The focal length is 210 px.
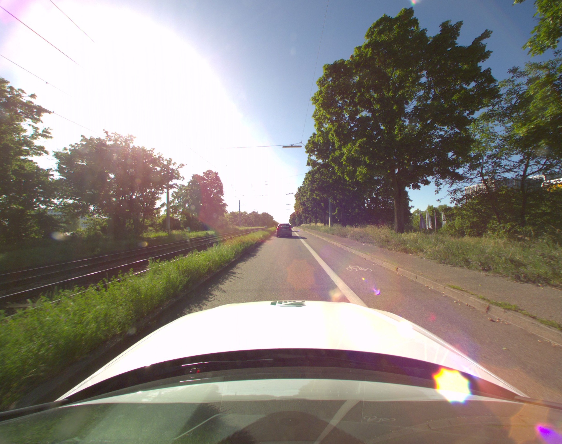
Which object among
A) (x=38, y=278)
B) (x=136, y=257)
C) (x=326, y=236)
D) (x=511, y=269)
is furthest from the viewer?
(x=326, y=236)

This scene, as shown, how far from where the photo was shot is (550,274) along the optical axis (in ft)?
14.7

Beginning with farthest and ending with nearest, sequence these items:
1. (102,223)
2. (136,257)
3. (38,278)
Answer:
(102,223)
(136,257)
(38,278)

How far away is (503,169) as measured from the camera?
11373 millimetres

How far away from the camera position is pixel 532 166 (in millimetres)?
11594

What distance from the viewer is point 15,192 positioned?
13425 millimetres

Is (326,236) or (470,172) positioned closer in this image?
(470,172)

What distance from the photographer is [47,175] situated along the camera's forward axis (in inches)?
656

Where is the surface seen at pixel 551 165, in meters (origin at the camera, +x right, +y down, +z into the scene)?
(12.29, -2.54, 9.70)

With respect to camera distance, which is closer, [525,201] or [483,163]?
[525,201]

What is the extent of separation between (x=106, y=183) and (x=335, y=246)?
2475 cm

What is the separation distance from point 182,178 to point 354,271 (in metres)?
28.1

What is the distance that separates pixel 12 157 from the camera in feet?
44.4

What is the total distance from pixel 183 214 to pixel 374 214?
44.4 m

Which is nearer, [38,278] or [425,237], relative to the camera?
[38,278]

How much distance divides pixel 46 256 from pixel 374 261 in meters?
13.7

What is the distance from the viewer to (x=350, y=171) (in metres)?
14.4

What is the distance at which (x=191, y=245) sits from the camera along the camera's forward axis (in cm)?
1556

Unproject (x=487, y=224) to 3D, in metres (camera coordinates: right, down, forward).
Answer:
(12.95, 0.20, 13.47)

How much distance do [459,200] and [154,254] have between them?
56.0ft

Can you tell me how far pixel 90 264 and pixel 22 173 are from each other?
12.4 meters

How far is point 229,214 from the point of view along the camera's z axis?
70889 mm

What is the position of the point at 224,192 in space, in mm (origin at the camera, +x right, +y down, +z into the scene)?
(-14067, -6503, 48741)
